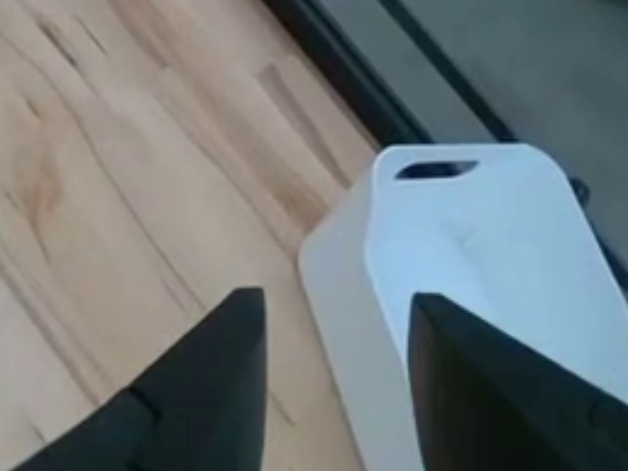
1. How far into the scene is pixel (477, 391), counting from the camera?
8.2 cm
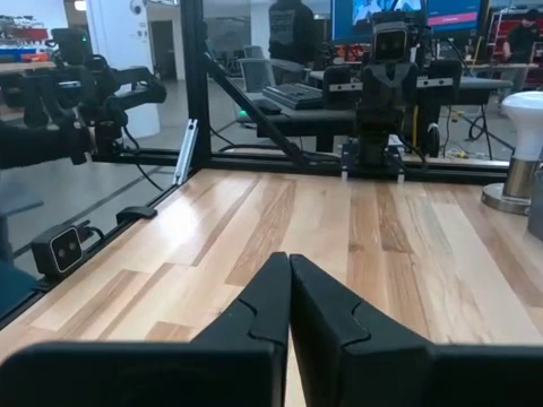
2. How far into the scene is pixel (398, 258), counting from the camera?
47.1 cm
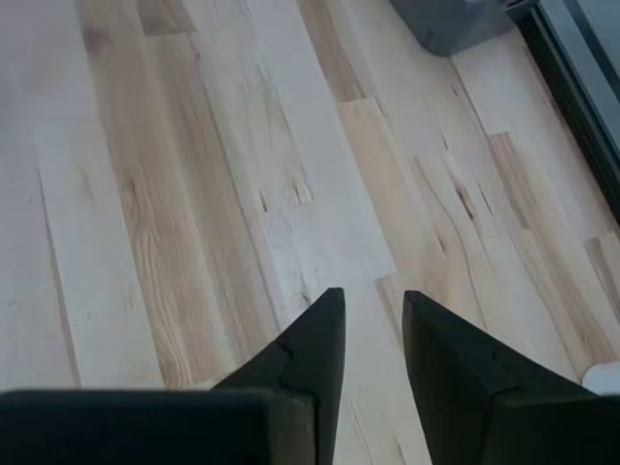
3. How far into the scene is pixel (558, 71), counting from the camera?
39.8 cm
